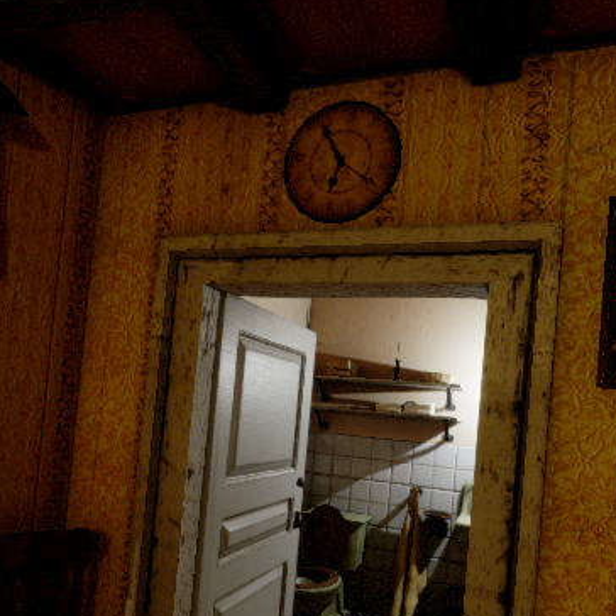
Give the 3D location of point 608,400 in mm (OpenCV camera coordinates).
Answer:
(925, 290, 1638)

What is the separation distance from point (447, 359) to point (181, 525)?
9.61 feet

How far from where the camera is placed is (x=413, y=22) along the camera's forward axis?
1925mm

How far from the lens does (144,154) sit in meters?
2.50

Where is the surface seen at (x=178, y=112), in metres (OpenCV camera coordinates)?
(-0.55, -0.81, 2.47)

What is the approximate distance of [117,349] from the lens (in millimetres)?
2351

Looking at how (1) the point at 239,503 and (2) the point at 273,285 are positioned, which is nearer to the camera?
(2) the point at 273,285

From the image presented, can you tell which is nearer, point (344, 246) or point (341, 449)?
point (344, 246)

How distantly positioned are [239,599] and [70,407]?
1.21 meters

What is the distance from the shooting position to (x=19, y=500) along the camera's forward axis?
2.07 metres

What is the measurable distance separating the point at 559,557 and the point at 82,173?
2383 mm

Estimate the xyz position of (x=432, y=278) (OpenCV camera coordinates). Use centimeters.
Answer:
(43, -9, 191)

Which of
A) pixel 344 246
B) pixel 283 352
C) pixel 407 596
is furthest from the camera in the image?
pixel 407 596

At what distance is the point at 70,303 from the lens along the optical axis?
7.77 ft

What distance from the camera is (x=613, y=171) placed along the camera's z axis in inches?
70.4

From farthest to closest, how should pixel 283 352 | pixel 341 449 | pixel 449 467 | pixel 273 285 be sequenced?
pixel 341 449 → pixel 449 467 → pixel 283 352 → pixel 273 285

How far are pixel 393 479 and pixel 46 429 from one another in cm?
298

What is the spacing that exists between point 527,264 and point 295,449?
1792 millimetres

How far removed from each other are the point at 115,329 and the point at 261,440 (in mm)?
873

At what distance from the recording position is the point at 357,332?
4.77 m

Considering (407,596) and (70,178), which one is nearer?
(70,178)

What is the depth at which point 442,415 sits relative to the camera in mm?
4354

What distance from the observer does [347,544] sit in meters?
4.06
